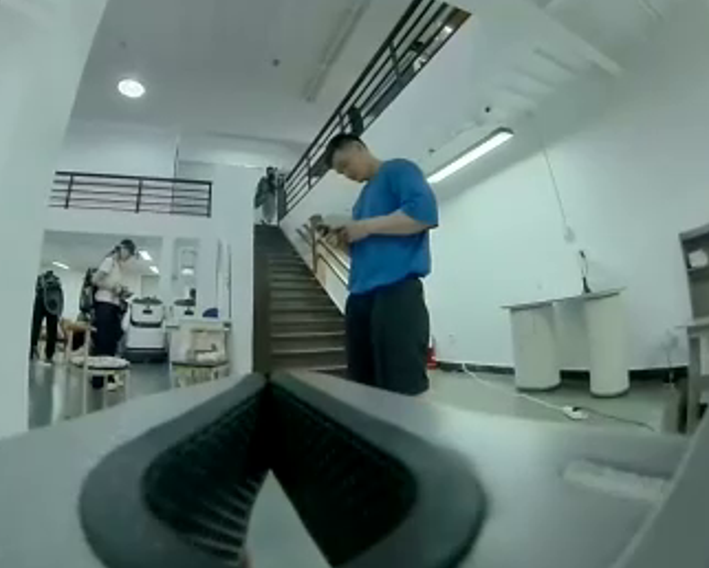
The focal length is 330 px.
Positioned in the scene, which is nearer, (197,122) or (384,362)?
(384,362)

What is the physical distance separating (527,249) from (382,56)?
263.2 cm

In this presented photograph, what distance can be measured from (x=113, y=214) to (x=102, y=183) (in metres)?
0.71

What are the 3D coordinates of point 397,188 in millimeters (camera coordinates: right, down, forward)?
(188, -390, 1372)

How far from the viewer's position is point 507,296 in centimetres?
362.5

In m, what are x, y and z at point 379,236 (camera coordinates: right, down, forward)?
(0.106, -0.191, 1.383)

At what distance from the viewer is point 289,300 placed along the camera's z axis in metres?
3.79

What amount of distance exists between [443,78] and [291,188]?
4.07 m

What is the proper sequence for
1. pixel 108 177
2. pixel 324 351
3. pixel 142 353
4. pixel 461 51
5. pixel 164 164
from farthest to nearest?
pixel 164 164
pixel 108 177
pixel 142 353
pixel 324 351
pixel 461 51

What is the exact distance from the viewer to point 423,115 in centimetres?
298.6

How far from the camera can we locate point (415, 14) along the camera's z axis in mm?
2973

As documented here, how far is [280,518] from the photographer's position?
1.21 m

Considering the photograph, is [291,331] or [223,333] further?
[291,331]

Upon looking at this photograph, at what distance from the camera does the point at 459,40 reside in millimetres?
2200

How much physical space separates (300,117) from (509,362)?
19.836 ft

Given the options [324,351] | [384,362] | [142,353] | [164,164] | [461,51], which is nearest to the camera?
[384,362]

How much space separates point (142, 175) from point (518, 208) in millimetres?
5882

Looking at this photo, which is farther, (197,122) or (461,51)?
(197,122)

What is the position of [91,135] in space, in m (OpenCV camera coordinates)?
(-4.853, -2.705, 4.490)

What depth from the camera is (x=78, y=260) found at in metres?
4.64

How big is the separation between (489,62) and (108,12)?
205.00 inches

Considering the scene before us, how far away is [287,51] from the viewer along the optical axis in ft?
15.66

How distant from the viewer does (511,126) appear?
131.40 inches
